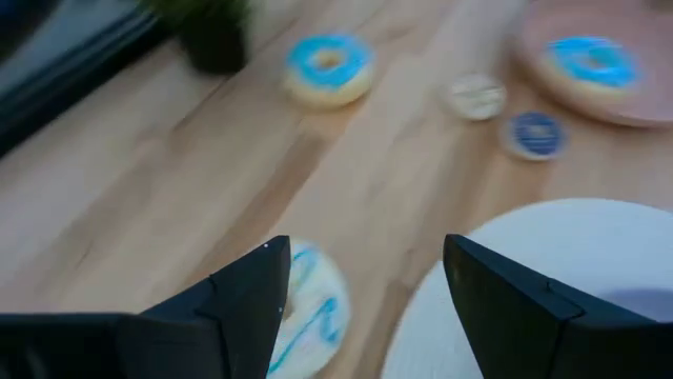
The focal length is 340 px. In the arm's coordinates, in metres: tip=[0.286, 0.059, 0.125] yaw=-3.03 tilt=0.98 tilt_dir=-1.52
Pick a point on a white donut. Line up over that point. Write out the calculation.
White donut: pixel (310, 310)
Going straight down, the gripper lands at: (344, 334)
Offset right in the image ≈ -0.019 m
Offset up in the image ≈ 0.010 m
Image right, in the arm's axes = (cos(yaw), sin(yaw)) = (cos(-3.03), sin(-3.03)) = (-0.994, -0.111)
Image up, in the arm's axes = (-sin(yaw), cos(yaw)) = (0.111, -0.994)
Move = offset right × image right + offset up × image up = -0.019 × (-0.994, -0.111) + 0.010 × (0.111, -0.994) = (0.020, -0.008) m
Goal = tip + move = (0.286, 0.059) + (0.020, -0.008) = (0.306, 0.051) m
Distance to move = √(0.020² + (-0.008)²) = 0.022 m
Already lined up (within 0.02 m)? 0.022 ≥ 0.02, so no
